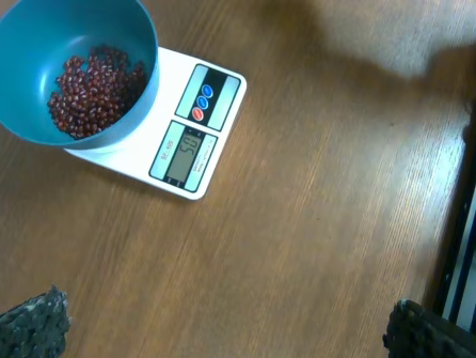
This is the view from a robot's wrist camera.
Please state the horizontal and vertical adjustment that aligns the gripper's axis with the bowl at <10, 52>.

left: 0.222 metres / up: 0.047 metres

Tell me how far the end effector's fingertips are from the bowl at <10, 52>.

0.373 metres

